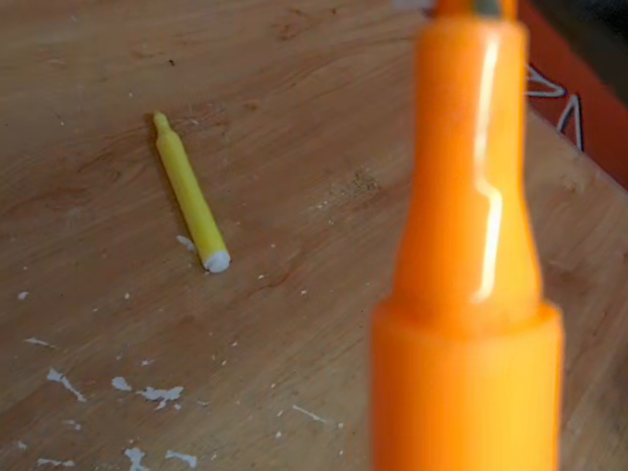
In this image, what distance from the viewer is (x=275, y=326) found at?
37.5cm

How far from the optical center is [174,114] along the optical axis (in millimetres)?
458

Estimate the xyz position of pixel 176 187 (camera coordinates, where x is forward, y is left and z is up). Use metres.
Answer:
(0.407, 0.079, 0.027)

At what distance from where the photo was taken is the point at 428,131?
4.5cm

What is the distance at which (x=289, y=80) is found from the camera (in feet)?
1.701

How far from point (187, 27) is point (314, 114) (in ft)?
0.386

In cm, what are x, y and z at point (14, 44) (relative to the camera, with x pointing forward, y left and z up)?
(45.5, 18.6, 11.4)

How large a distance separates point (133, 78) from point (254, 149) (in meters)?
0.093

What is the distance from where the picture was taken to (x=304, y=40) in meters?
0.557

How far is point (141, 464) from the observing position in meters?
0.311

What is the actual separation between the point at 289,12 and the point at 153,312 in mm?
319

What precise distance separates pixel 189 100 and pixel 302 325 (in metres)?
0.184

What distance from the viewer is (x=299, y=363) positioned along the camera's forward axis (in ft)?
1.194

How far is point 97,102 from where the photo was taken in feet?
1.457

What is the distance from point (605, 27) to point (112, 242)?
0.328 m

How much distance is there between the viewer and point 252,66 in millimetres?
515

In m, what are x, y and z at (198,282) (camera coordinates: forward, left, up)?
(0.380, 0.062, -0.026)

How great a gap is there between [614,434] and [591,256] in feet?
0.516
